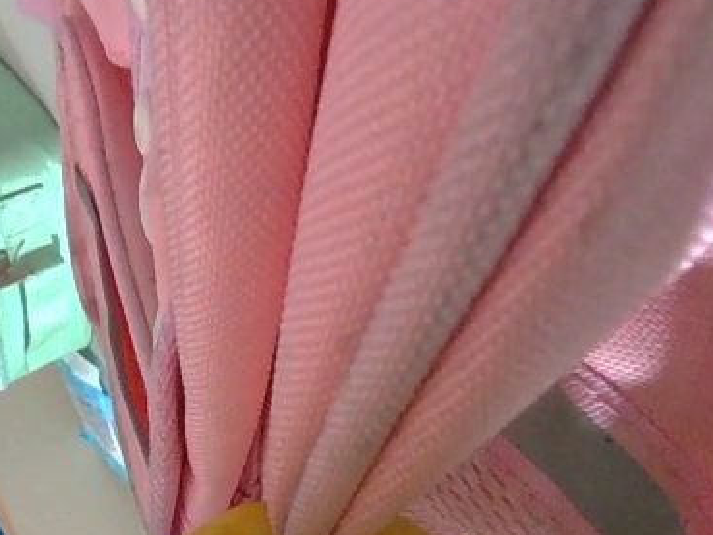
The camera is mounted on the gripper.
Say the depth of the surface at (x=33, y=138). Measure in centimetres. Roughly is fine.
49 centimeters
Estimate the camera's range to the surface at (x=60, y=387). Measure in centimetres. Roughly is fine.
81 centimeters
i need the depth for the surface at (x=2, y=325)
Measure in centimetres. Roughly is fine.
54 centimeters
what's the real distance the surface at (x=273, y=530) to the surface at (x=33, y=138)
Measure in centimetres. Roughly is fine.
47 centimeters
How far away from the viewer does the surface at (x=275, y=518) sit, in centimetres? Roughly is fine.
8 centimeters
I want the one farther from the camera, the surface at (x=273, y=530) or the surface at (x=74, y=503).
The surface at (x=74, y=503)
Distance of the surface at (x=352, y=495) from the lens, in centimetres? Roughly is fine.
8 centimeters
